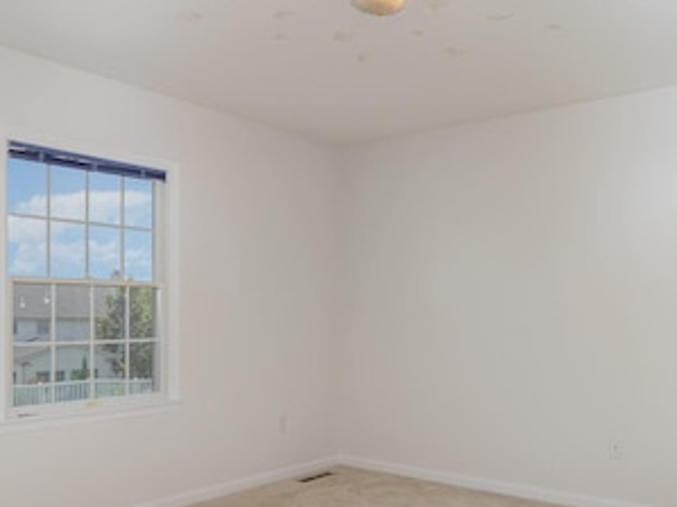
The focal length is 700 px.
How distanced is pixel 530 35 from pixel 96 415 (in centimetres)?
305

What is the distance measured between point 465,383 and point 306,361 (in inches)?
48.8

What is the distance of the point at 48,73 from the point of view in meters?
3.89

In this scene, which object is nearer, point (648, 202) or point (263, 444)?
point (648, 202)

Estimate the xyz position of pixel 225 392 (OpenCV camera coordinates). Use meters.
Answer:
(-0.75, 0.94, 4.65)

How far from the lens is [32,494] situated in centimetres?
364

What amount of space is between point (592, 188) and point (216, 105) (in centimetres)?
242

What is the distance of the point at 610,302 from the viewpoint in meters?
4.13

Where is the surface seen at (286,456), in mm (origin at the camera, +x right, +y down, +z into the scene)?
(-375, 1496, 5050)

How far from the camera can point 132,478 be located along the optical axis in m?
4.09

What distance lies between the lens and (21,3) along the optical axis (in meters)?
3.20

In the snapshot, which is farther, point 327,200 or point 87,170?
point 327,200

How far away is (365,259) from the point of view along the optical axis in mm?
5423

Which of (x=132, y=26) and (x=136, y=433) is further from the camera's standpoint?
(x=136, y=433)

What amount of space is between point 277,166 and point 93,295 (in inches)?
65.4

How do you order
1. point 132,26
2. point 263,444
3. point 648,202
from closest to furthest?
1. point 132,26
2. point 648,202
3. point 263,444

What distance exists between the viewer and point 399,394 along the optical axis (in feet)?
16.8

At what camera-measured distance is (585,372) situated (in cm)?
420

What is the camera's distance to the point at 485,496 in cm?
442

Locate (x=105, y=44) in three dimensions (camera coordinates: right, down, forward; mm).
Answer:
(-1136, -1017, 3644)

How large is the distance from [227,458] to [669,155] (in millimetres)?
3348

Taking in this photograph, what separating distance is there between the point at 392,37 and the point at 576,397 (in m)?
2.42

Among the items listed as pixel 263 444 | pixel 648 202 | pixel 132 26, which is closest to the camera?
pixel 132 26
